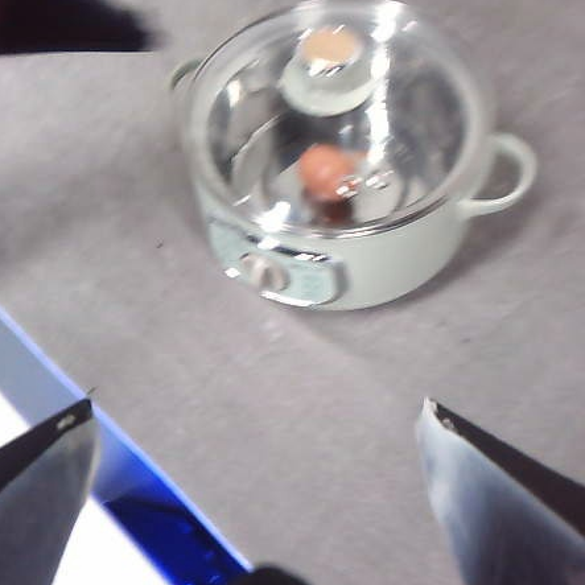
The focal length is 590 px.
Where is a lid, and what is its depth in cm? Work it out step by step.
Location: (336, 110)
Edges: (186, 118), (491, 118)
Size in the image = 491 − 186 = 305 px
True size ≈ 23.5 cm
Depth = focal length × true size ÷ size in the image = 590 × 23.5 ÷ 305 = 45.5 cm
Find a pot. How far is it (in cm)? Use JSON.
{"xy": [346, 169], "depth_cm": 44.5}
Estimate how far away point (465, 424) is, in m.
0.12
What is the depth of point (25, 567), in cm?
9.7
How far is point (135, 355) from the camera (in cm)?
54.0
